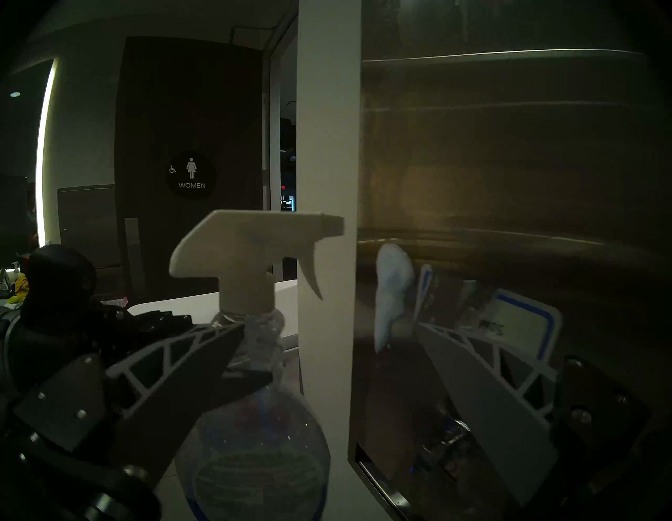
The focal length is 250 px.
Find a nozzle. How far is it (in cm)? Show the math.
Location: (254, 240)
Edges: (254, 315), (258, 210)
Span in pixels = √((258 − 254)² + (315 − 210)²) = 105 px
Real span ≈ 6.4 cm
Distance from the camera = focal length × real span / span in pixels = 250 × 6.4 / 105 = 15.2 cm
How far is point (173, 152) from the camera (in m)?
1.414
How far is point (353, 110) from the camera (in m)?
0.303
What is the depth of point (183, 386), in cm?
7.0
